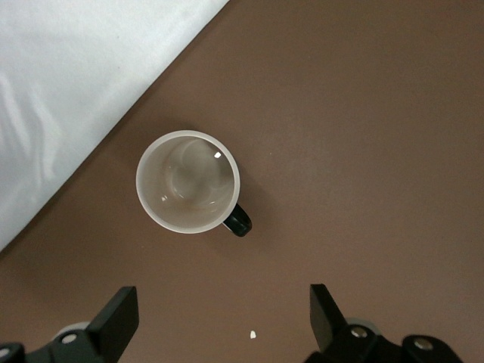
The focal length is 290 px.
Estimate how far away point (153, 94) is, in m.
0.339
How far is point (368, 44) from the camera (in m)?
0.332
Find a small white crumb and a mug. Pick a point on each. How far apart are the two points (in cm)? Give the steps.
Small white crumb: at (253, 333), depth ≈ 37.5 cm
Mug: at (187, 182), depth ≈ 35.2 cm
Gap in the image plane ≈ 21.0 cm
Depth gap = 37.5 - 35.2 = 2.3 cm
Total distance = √(gap in the image plane² + depth gap²) = √(21.0² + 2.3²) = 21.1 cm
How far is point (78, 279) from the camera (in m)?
0.367
